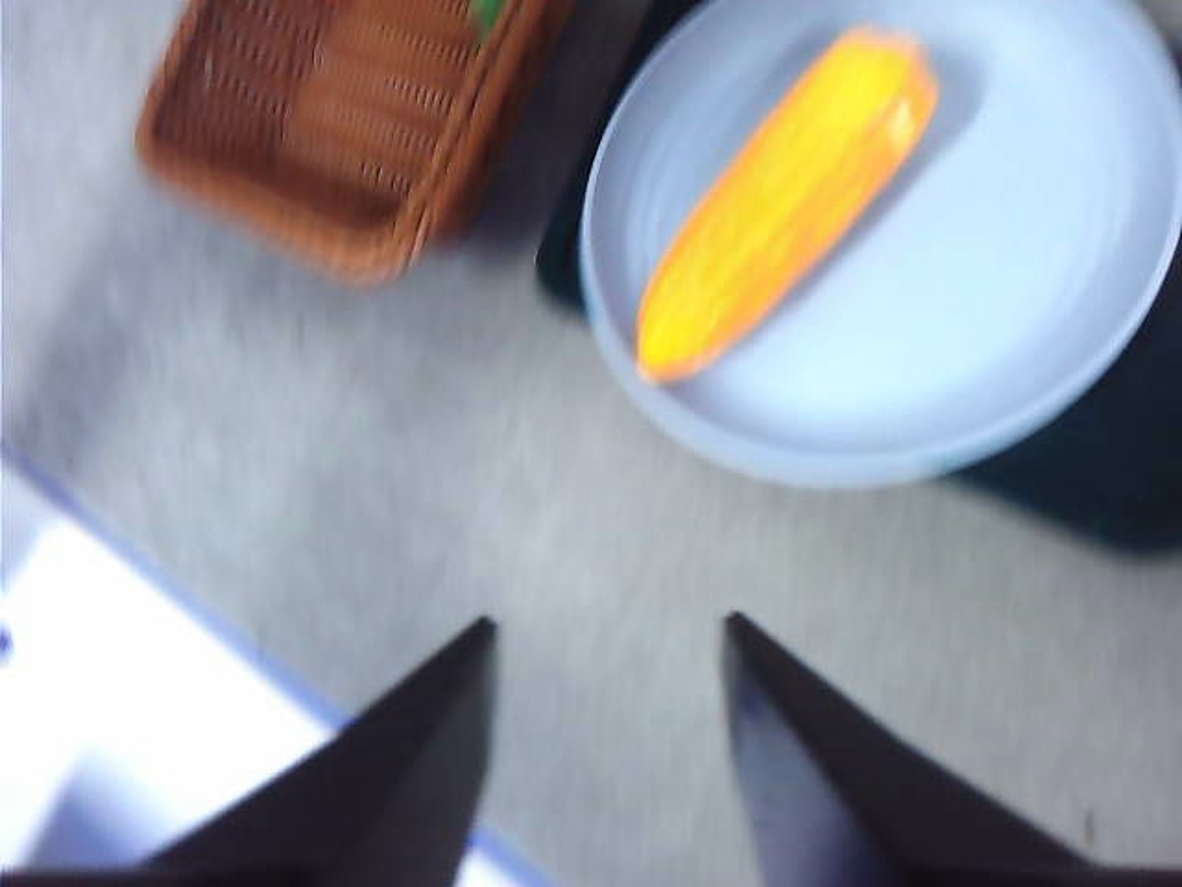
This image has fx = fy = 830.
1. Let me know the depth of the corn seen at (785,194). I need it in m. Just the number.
0.275
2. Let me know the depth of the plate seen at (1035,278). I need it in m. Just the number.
0.280
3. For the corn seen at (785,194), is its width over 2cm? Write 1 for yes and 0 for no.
1
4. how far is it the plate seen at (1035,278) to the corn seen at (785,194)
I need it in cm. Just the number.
8.9
